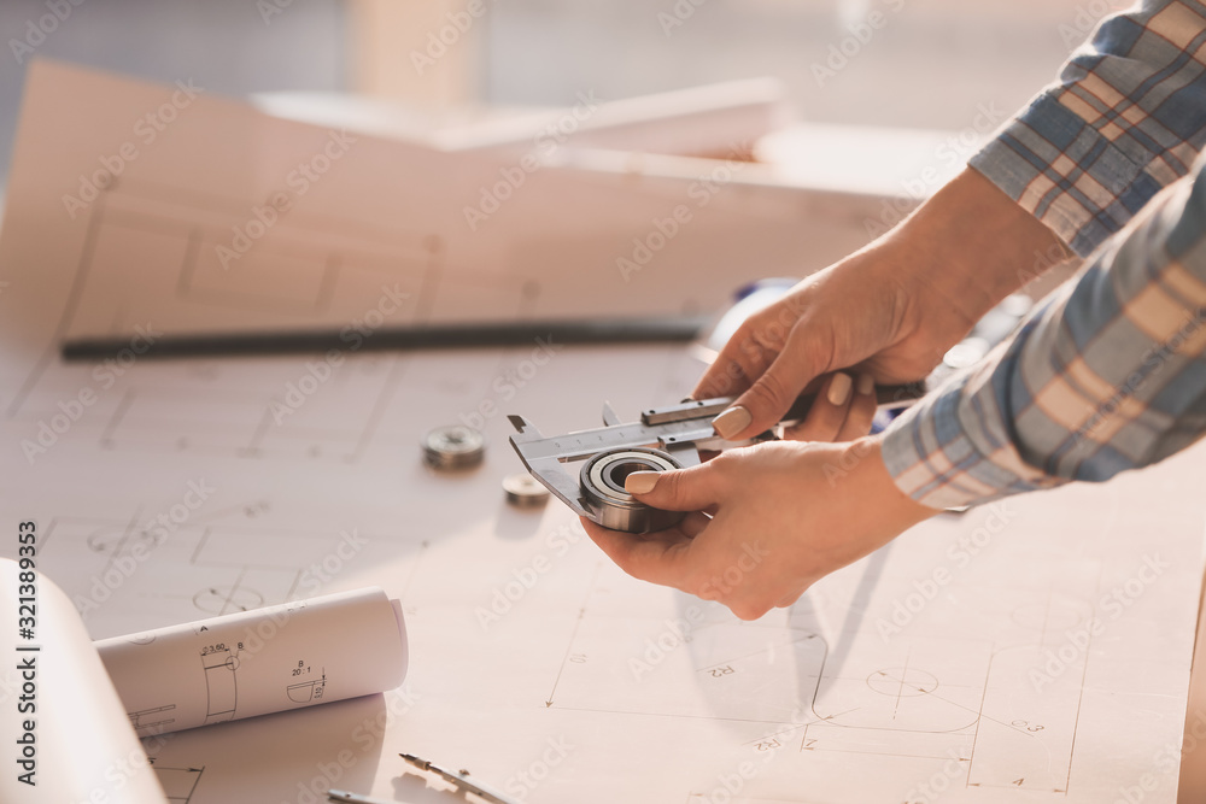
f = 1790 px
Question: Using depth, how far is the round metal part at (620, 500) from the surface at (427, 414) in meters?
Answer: 0.384 m

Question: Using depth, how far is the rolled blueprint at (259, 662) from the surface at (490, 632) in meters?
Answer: 0.154 m

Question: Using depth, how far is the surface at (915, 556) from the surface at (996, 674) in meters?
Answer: 0.131 m

